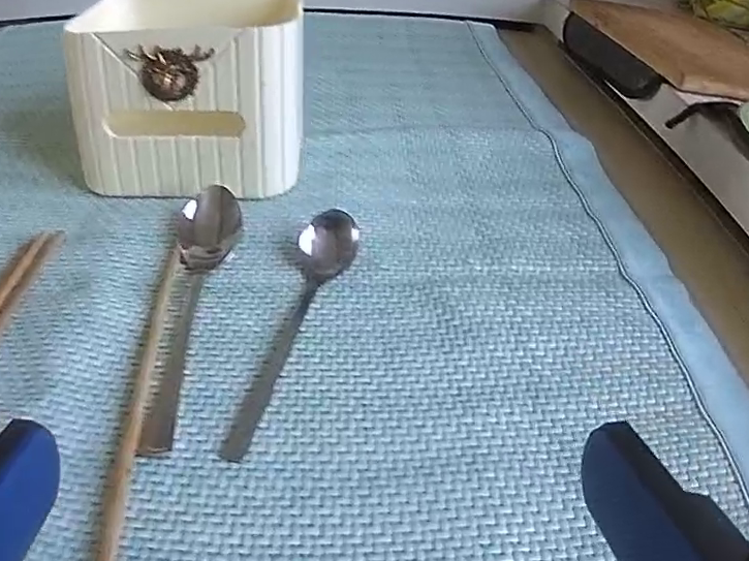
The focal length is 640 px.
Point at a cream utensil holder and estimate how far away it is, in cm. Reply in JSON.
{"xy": [186, 87], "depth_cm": 40.4}
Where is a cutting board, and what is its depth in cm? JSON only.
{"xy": [697, 54], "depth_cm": 56.2}
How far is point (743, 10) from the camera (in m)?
0.760
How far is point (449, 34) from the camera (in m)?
0.830
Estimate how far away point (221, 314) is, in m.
0.348
